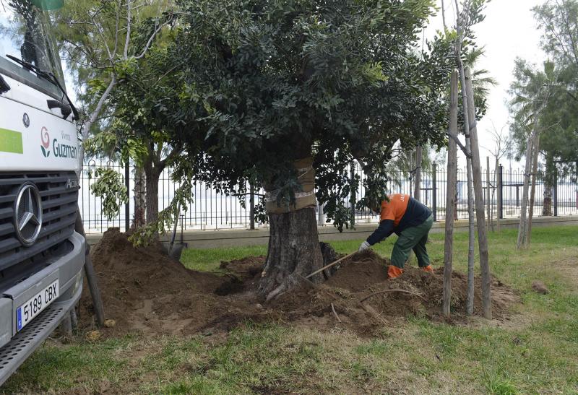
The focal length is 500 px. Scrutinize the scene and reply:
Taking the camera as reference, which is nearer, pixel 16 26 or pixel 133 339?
pixel 16 26

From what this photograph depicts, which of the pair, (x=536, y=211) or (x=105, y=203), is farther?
(x=536, y=211)

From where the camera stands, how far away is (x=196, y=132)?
227 inches

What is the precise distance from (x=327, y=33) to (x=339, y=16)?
443 mm

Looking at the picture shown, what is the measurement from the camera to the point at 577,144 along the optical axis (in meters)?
13.8

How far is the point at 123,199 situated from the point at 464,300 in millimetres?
3898

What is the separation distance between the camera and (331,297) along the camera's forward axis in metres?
5.32

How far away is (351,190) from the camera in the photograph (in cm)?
623

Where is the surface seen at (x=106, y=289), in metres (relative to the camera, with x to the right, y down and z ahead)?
(-2.10, 1.05, 5.70)

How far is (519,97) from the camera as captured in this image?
1553cm

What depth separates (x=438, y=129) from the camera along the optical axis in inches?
253

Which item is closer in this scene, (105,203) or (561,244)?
(105,203)

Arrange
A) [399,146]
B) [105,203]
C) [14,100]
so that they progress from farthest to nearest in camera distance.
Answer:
[399,146], [105,203], [14,100]

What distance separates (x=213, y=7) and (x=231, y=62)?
64 centimetres

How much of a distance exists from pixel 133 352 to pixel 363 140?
326cm

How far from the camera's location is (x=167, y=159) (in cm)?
629

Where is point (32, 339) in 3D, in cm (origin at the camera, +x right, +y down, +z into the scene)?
(-146, 81, 282)

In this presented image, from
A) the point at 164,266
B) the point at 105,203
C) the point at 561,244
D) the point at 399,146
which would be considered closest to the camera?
the point at 105,203

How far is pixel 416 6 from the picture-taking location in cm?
469

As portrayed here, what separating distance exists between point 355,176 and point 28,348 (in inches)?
174

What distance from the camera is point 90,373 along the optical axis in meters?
3.64

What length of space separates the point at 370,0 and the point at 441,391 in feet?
11.8

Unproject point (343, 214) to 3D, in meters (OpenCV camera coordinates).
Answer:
(0.68, 0.22, 6.21)
